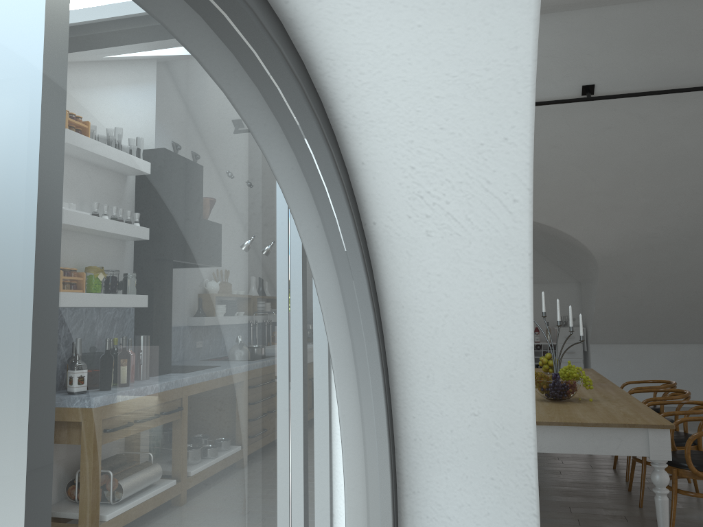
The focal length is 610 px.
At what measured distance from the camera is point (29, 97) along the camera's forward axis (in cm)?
1553

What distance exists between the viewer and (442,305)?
1040 mm

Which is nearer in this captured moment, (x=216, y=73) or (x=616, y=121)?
(x=616, y=121)

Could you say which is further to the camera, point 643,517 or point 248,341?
point 248,341

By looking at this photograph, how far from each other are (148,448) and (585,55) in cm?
3129

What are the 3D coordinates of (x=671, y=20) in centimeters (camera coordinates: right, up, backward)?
(287, 202, -546)

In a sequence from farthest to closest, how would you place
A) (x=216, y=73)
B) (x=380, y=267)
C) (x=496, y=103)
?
(x=216, y=73)
(x=380, y=267)
(x=496, y=103)

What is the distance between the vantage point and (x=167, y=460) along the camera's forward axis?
31.2m

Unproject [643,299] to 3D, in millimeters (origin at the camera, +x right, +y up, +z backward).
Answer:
(4000, -744, -8333)

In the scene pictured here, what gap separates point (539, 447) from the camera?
3623 mm

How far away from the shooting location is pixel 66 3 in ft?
49.7

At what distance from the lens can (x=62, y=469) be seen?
101ft

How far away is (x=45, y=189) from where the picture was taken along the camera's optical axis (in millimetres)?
15959

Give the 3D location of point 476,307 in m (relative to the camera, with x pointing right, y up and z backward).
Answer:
(0.21, -0.10, -1.03)

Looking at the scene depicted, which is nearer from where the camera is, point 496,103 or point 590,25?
point 496,103

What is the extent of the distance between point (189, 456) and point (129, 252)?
450 inches

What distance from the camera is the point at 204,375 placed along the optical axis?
31.8m

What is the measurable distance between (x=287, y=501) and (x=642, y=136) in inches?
914

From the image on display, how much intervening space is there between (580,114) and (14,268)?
48.2ft

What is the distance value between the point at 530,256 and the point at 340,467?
42.7ft

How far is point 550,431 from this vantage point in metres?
3.62

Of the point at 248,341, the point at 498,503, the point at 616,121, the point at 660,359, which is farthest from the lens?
the point at 248,341

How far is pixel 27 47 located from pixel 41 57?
0.40m
